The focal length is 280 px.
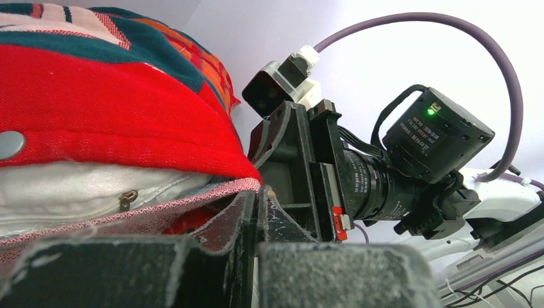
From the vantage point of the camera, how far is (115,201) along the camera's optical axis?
0.399 feet

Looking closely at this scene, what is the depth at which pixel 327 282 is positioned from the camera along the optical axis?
0.102ft

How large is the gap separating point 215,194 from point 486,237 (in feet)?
1.503

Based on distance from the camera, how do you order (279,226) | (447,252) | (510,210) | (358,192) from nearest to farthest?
(279,226), (358,192), (510,210), (447,252)

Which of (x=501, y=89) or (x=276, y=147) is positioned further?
(x=501, y=89)

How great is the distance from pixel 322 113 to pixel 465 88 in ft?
1.967

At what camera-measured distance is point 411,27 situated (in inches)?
24.97

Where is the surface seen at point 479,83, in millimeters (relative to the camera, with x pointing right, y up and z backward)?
(465, 162, -611)

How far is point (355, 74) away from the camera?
69.1 cm

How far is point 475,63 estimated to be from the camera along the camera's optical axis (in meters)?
0.609

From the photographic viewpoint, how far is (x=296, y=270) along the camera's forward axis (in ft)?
0.104

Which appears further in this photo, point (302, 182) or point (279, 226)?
point (302, 182)

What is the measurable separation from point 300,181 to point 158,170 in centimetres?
8.7

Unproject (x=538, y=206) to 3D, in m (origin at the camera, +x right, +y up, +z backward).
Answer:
(0.358, -0.068, -0.367)

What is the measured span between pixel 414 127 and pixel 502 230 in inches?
12.86

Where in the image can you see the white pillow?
[65,185]

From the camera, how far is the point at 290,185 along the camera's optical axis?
0.182 meters

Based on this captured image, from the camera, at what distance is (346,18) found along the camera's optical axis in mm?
678
